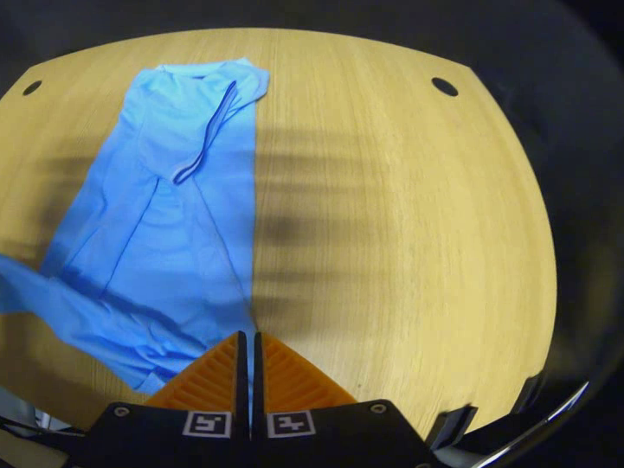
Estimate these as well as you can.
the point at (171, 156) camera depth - 24.1 cm
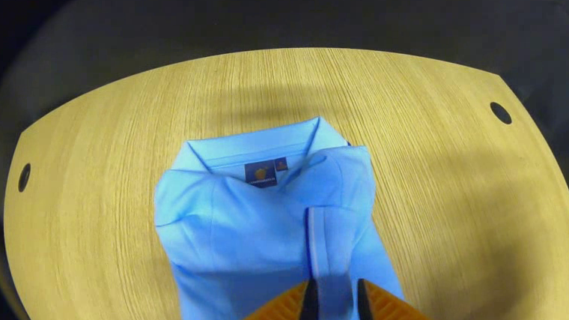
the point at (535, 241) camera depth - 17.2 cm
